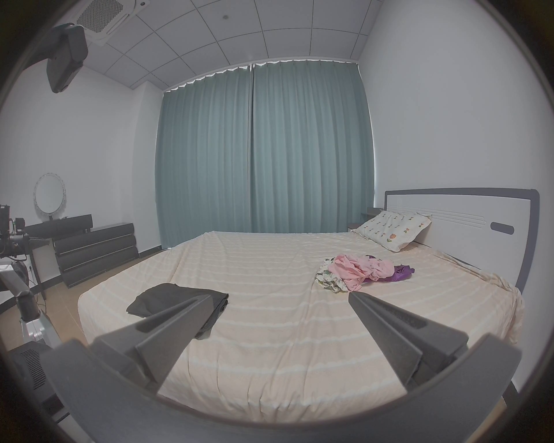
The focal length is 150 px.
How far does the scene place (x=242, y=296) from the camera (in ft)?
1.719

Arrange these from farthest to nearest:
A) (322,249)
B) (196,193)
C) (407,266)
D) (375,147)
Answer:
(196,193) > (375,147) > (322,249) > (407,266)

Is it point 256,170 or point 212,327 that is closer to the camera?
point 212,327

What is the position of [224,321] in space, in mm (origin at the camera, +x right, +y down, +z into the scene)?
(-159, 300, 385)

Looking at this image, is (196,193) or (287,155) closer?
(287,155)

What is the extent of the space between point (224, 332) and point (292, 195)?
1.660 metres

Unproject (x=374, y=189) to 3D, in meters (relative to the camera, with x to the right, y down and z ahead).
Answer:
(1.265, -0.418, 1.702)

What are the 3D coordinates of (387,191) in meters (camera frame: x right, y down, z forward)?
(1.224, -0.342, 1.409)

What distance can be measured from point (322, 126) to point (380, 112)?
0.748 metres

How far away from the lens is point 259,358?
0.883ft

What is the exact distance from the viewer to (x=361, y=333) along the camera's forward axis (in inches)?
12.36

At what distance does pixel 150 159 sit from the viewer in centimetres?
186.5

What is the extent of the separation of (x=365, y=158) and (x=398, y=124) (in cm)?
64.3

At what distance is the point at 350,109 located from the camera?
157.9 centimetres

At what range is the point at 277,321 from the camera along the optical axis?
1.307ft

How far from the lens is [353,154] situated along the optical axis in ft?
5.534

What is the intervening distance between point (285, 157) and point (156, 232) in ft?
7.758

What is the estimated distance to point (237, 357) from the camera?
10.51 inches

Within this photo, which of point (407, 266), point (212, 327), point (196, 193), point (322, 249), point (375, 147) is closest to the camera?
point (212, 327)

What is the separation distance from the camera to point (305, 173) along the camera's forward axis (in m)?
1.782

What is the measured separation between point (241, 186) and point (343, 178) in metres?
1.313

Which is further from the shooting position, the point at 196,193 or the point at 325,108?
the point at 196,193

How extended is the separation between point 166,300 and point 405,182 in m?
1.850
